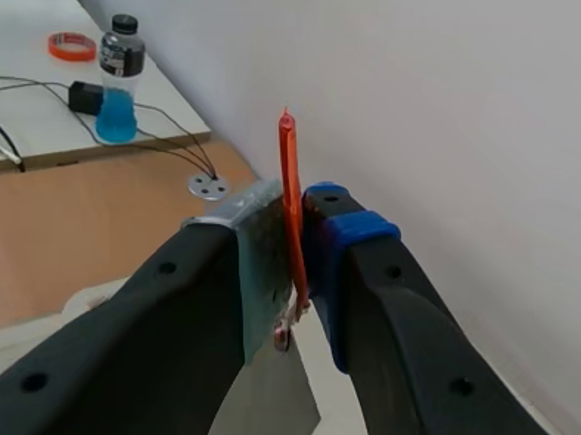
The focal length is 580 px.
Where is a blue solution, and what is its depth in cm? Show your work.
Position in the image: (117, 127)
Opposite edges: (116, 89), (116, 142)
Span in pixels = 142 - 89 = 53 px
True span ~ 9.3 cm
Distance = focal length * true span / span in pixels = 580 * 9.3 / 53 = 101.8 cm
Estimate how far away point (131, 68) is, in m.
0.955
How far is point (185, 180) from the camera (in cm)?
101.1
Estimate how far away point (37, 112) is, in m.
1.011
